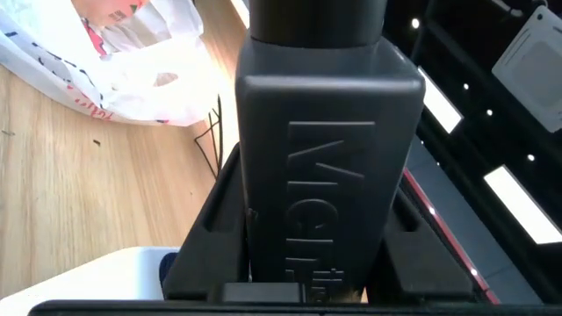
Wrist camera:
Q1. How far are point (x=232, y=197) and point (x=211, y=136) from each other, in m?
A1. About 0.472 m, straight-line.

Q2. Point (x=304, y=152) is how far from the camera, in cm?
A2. Somewhere near 5.9 cm.

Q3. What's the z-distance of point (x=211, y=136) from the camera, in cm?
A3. About 54.4 cm.

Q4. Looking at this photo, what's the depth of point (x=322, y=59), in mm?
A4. Depth: 58 mm.

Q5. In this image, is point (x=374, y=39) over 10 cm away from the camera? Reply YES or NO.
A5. NO

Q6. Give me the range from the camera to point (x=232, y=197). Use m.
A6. 0.090 m.

